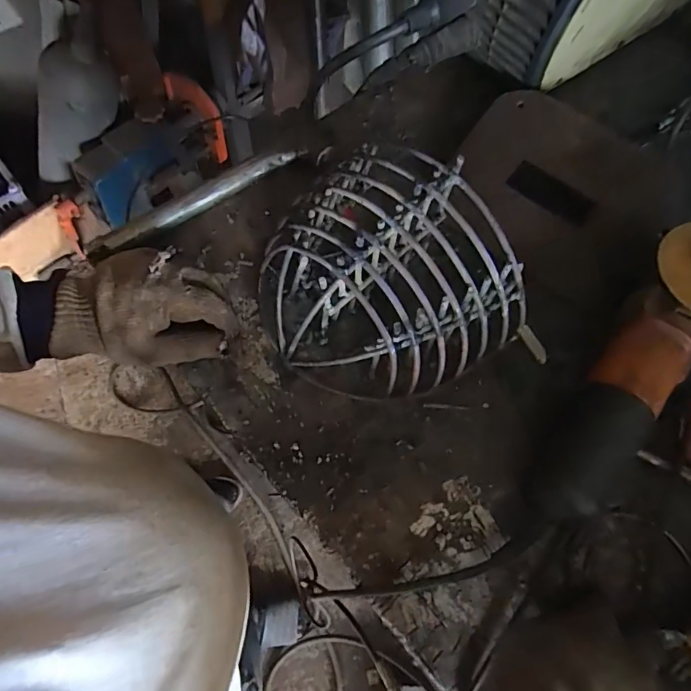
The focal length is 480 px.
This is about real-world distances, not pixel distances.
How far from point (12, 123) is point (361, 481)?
67.84 inches

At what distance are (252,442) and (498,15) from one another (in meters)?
0.505

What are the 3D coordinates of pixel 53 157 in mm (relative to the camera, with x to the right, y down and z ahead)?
(-754, -487, 1245)

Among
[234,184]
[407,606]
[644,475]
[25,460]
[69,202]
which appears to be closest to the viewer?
[25,460]

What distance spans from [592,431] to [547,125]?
32.2cm

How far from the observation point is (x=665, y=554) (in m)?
0.400

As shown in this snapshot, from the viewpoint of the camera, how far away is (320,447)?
40.7 centimetres

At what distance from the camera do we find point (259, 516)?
1209mm

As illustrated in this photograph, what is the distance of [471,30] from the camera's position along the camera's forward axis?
54.0 cm

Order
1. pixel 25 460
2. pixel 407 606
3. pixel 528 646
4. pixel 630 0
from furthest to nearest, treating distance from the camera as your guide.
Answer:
pixel 630 0 > pixel 407 606 > pixel 528 646 > pixel 25 460

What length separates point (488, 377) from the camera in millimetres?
447

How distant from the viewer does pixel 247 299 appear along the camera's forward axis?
1.484 feet

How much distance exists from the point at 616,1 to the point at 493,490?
51.6 cm

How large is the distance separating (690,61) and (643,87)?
0.382 feet

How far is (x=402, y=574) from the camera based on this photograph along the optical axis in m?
0.377

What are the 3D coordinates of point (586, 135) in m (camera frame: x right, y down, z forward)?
(0.254, -0.221, 0.509)

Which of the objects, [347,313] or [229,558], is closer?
[229,558]

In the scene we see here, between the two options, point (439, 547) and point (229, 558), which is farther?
point (439, 547)

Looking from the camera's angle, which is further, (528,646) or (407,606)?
(407,606)

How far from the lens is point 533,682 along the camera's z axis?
29.6 cm

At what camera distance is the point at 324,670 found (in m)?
1.097

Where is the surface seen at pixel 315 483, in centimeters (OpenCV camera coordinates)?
(-2.4, 11.3, 39.5)

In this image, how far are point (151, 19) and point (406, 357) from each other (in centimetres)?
122.8
